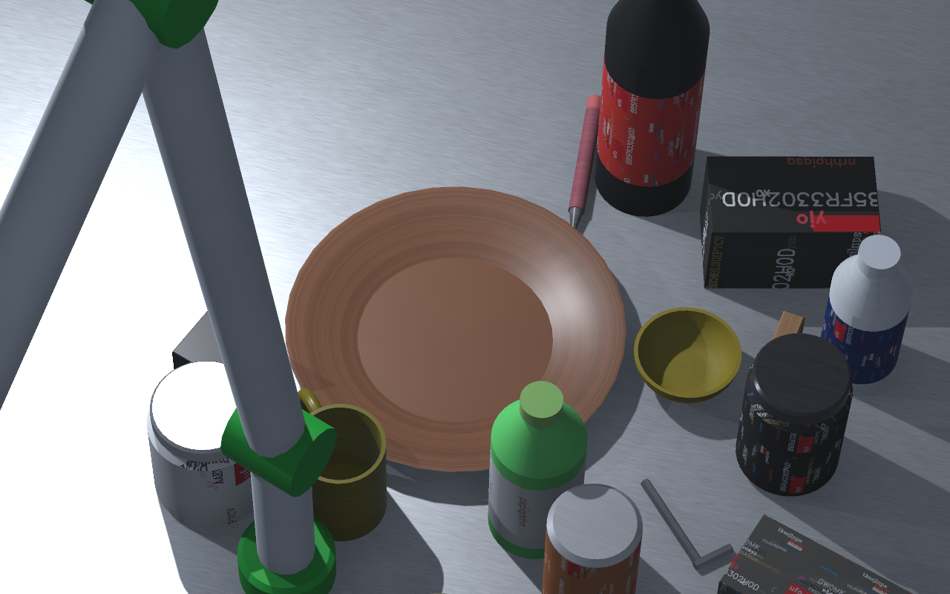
If you stretched a string from the marker at pixel (585, 160) straight to the box at pixel (784, 219), how long would it be (metres)?
Answer: 0.19 meters
How far back from the lens is the marker at pixel (585, 160) (metres)?
Answer: 2.47 meters
Please give distance of the mug at pixel (349, 471) from the bottle at pixel (533, 466). (in metres)
Answer: 0.19 meters
Where along the depth axis is the mug at pixel (349, 471), counting from the camera (metres)?
Answer: 2.32 meters
Say the depth of point (738, 195). (in metres)
Answer: 2.38 meters
